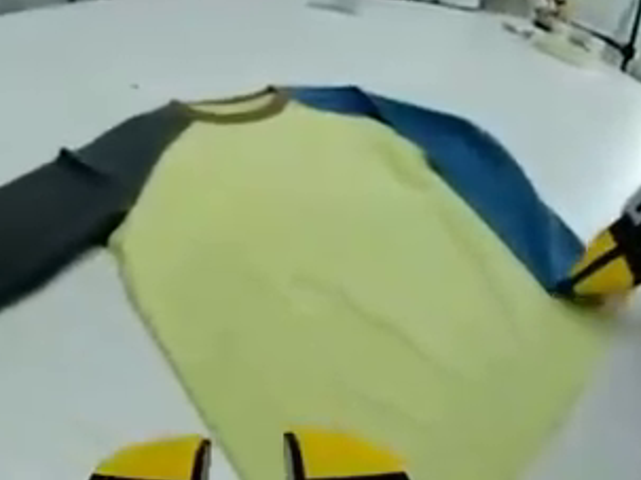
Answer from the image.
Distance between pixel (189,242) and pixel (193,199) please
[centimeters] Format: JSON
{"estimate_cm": 4.6}
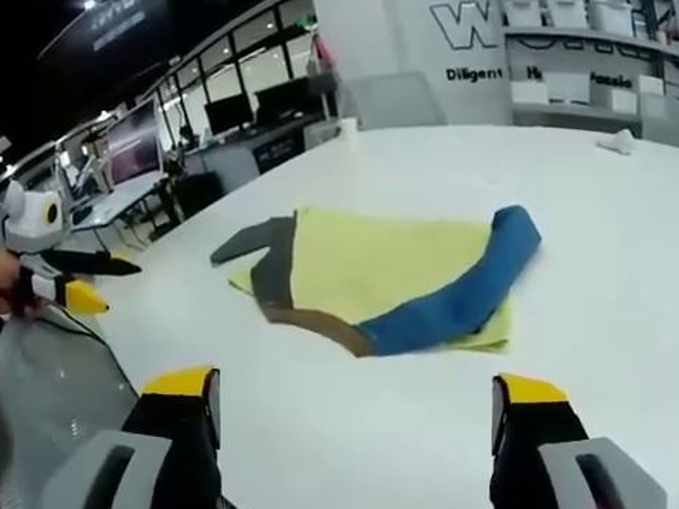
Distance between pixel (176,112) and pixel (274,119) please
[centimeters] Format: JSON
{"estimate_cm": 367.0}
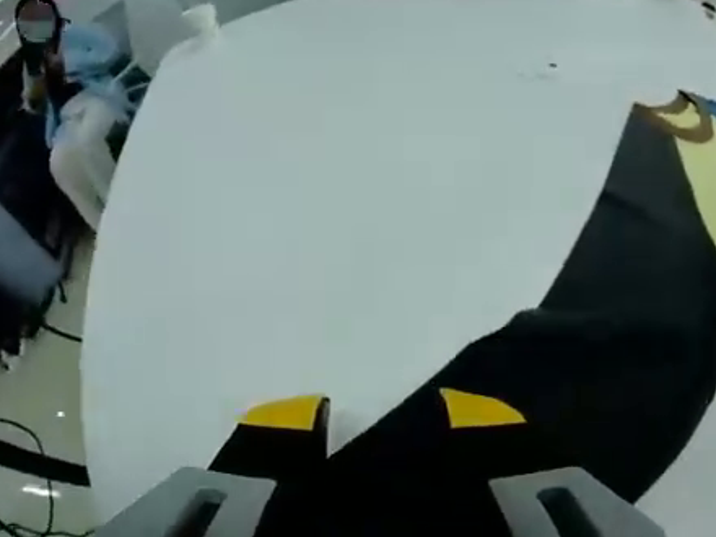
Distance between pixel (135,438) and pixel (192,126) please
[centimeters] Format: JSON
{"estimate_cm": 30.2}
